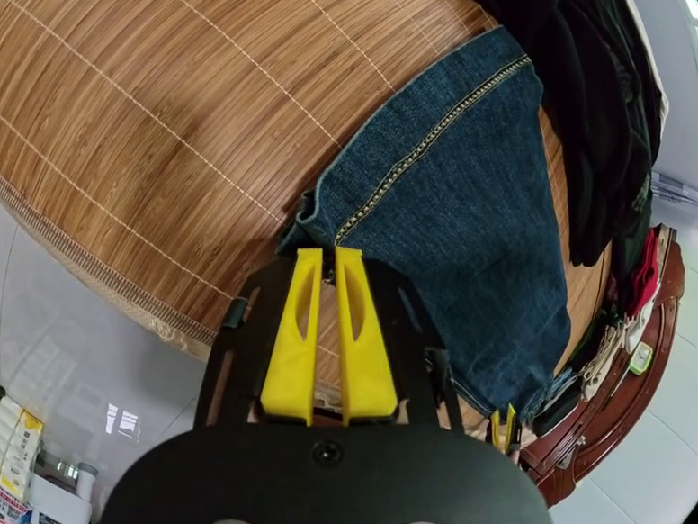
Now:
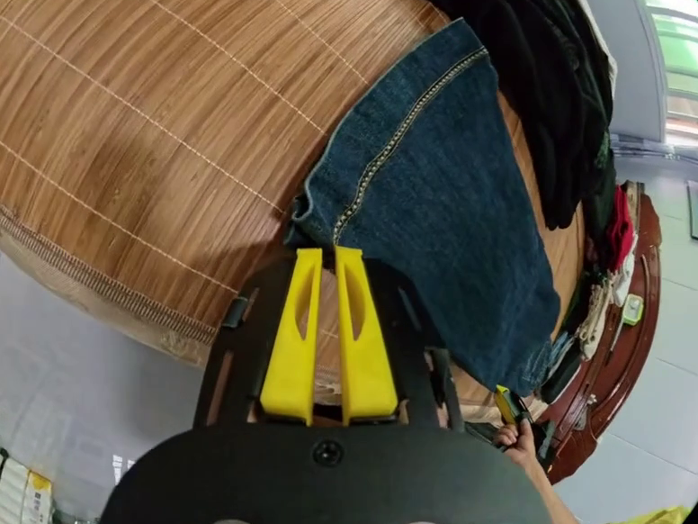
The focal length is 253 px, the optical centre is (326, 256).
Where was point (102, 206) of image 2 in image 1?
moved
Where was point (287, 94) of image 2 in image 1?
moved
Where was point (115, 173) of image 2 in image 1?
moved
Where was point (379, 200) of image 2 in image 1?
moved
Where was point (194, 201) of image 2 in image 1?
moved
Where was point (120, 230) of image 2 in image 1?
moved
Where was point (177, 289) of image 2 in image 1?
moved
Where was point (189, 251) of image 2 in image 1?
moved
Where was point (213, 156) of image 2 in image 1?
moved
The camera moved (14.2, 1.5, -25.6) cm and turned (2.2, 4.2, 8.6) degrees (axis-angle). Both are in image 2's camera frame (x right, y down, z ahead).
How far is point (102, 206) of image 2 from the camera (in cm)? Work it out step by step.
In image 1: it moved, so can't triangulate
Depth by eye: about 13.1 cm
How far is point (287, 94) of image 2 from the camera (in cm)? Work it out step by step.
In image 1: it moved, so can't triangulate
Depth by eye: about 17.5 cm
